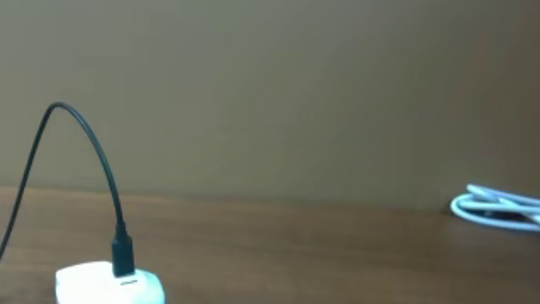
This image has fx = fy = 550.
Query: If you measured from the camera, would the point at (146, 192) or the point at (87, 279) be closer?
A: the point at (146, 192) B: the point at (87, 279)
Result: B
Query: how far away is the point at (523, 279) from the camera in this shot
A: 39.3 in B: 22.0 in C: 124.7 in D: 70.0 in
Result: B
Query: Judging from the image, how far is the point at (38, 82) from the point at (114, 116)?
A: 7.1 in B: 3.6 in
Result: B
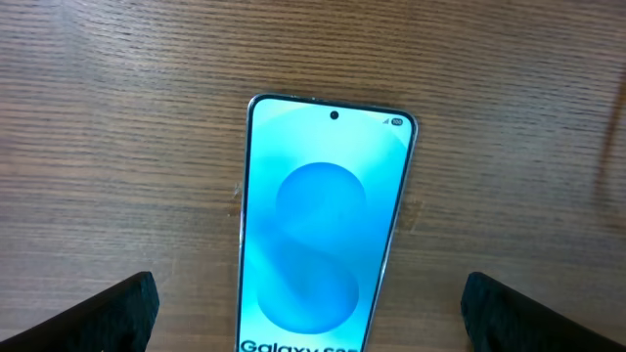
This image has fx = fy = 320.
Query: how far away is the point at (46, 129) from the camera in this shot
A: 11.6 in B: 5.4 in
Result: B
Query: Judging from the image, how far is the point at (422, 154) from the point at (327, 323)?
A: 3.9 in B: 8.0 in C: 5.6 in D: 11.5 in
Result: A
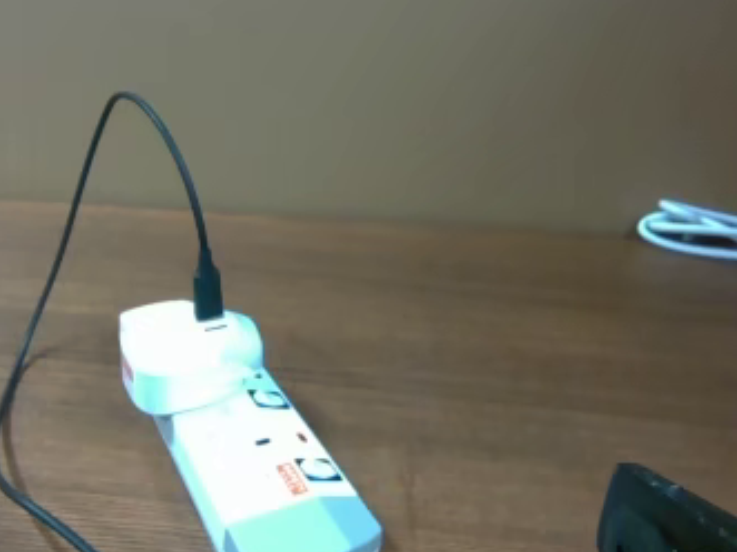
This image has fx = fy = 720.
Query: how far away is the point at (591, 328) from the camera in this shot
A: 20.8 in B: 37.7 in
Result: A
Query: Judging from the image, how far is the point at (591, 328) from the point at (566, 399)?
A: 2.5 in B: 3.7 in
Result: B
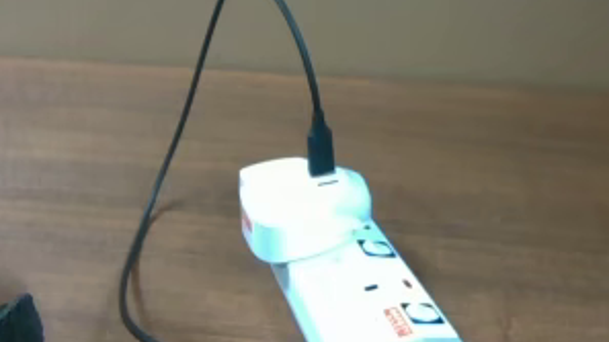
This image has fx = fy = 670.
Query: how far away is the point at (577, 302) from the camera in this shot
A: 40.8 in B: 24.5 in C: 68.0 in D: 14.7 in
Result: D
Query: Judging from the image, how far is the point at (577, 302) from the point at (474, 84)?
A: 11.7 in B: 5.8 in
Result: A
